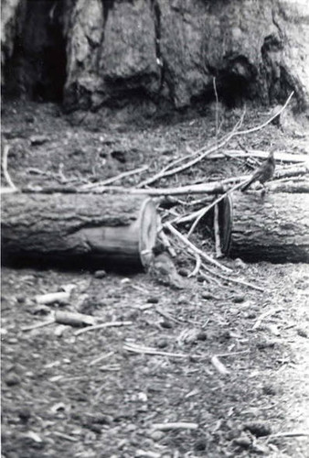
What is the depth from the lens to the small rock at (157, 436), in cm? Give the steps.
Opposite edges: (150, 436), (164, 436)
Real span parallel to the image plane ≈ 6.3 cm
Apparent span = 164 - 150 = 14 px
Focal length ≈ 1490 px
Depth = focal length * real span / apparent span = 1490 * 6.3 / 14 = 670.5 cm
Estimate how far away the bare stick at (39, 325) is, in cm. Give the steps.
Opposite edges: (21, 330), (54, 321)
Real span parallel to the image plane ≈ 16.4 cm
Apparent span = sqrt((54 - 21)^2 + (330 - 321)^2) = 34 px
Depth = focal length * real span / apparent span = 1490 * 16.4 / 34 = 718.7 cm
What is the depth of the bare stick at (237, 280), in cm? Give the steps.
Opposite edges: (202, 266), (263, 292)
Real span parallel to the image plane ≈ 32.9 cm
Apparent span = sqrt((263 - 202)^2 + (292 - 266)^2) = 66 px
Depth = focal length * real span / apparent span = 1490 * 32.9 / 66 = 742.7 cm
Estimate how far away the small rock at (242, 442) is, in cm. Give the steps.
Opposite edges: (234, 439), (251, 446)
Real span parallel to the image plane ≈ 8.6 cm
Apparent span = sqrt((251 - 234)^2 + (446 - 439)^2) = 18 px
Depth = focal length * real span / apparent span = 1490 * 8.6 / 18 = 711.9 cm
